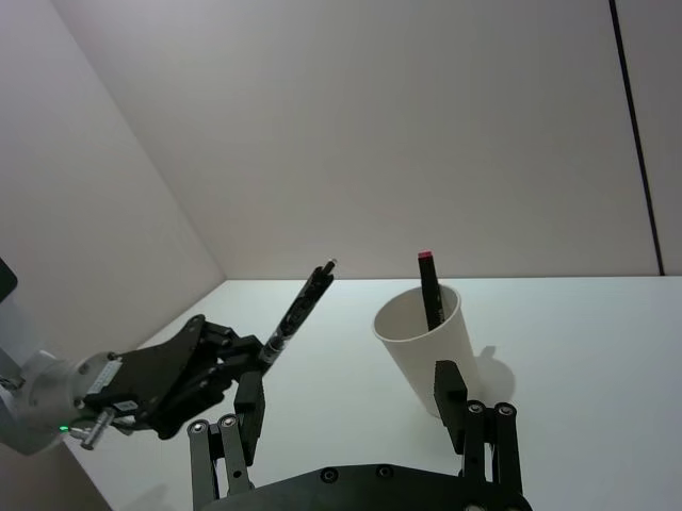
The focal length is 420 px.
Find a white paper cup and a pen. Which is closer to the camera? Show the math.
White paper cup: pixel (416, 348), depth ≈ 36.9 cm
Pen: pixel (296, 313), depth ≈ 23.9 cm
Compare the depths: 23.9 < 36.9
Closer to the camera: pen
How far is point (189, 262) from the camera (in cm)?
103.7
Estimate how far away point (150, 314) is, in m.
0.971
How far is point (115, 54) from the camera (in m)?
0.836
